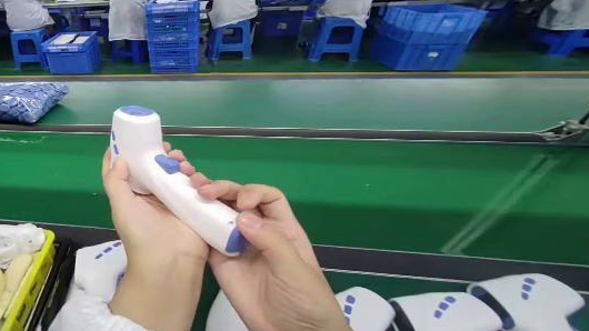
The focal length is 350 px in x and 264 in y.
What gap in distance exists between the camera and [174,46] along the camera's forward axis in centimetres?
300.6

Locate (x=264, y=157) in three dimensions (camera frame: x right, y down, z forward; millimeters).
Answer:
(-62, -23, 876)

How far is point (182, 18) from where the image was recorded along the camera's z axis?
9.261 ft

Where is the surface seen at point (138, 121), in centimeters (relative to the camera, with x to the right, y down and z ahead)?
(-10.4, -4.1, 23.8)

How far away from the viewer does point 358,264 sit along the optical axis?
1.687ft

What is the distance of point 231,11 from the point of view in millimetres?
3261

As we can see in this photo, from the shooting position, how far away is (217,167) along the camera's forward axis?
871 millimetres

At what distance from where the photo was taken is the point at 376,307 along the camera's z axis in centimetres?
43.5

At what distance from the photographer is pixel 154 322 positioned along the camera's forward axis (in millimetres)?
218

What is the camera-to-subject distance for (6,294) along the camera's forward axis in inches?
11.25

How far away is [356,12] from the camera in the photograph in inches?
142.43
